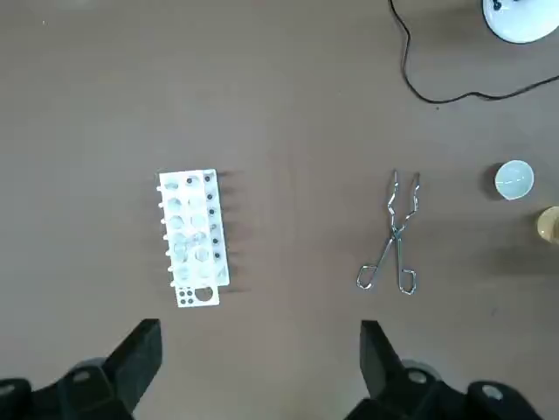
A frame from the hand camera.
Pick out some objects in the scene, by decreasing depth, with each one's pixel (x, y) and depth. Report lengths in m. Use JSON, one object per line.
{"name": "small white cup", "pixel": [514, 180], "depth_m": 0.584}
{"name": "black cable", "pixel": [529, 87], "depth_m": 0.579}

